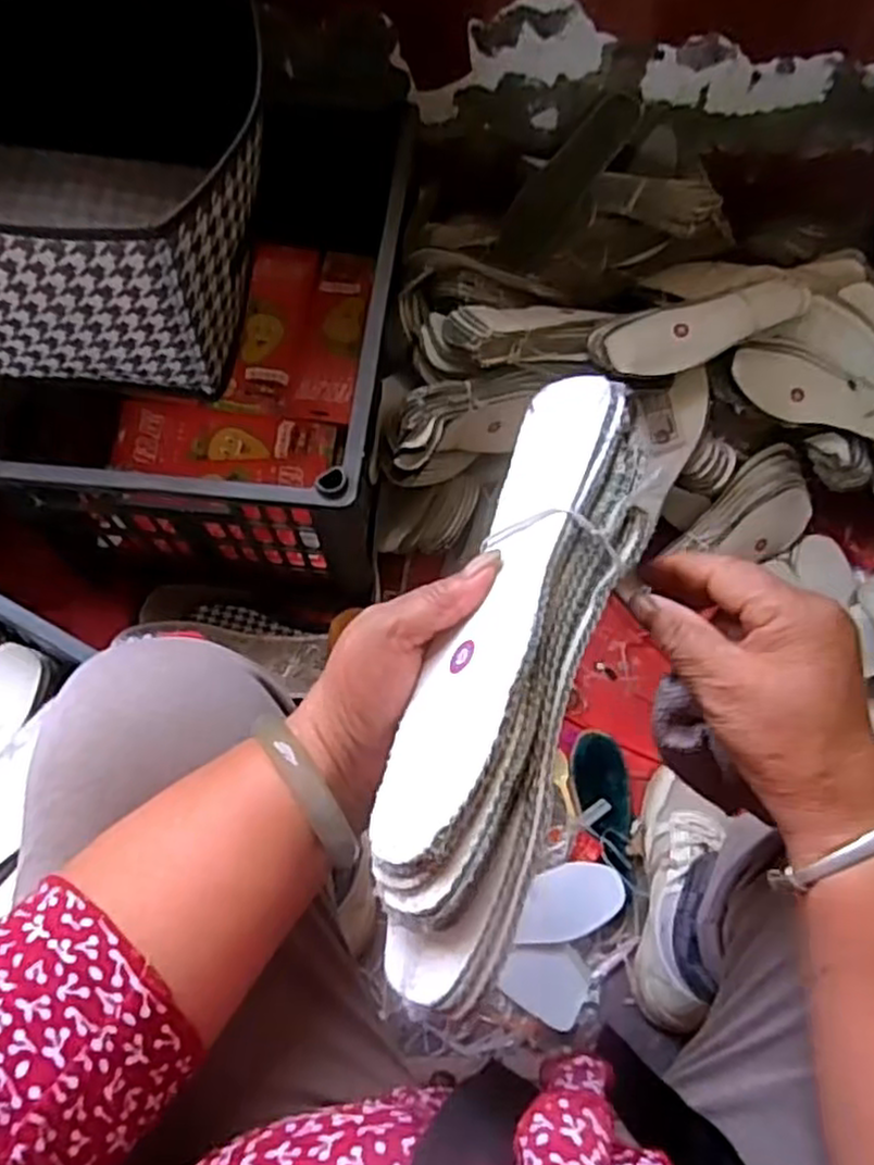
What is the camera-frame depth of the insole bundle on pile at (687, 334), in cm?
82.0
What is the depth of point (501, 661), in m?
0.30
